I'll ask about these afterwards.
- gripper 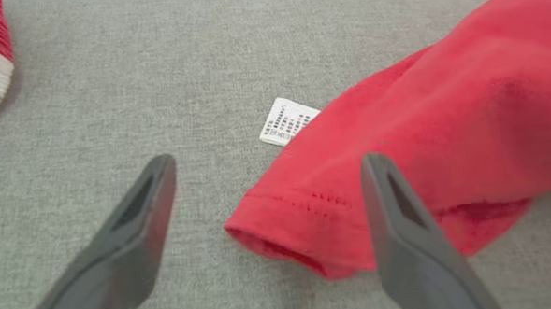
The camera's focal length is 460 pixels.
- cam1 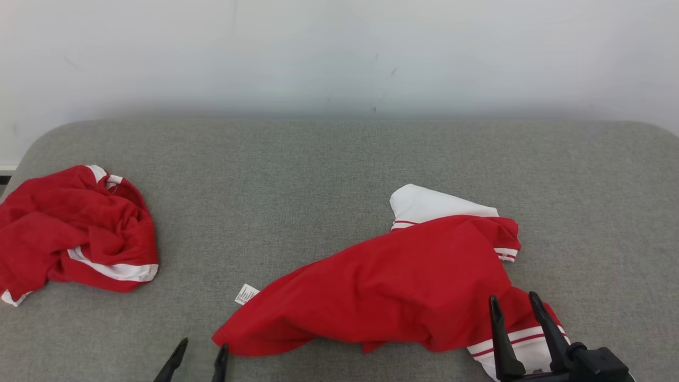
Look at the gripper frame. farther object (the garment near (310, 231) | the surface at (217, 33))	surface at (217, 33)
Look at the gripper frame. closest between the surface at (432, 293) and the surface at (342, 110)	surface at (432, 293)
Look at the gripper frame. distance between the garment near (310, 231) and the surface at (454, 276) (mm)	65
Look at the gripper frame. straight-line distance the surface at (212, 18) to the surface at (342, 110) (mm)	117
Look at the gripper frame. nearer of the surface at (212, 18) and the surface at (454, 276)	surface at (454, 276)
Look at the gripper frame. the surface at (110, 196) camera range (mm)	175
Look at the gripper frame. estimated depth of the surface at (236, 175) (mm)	185
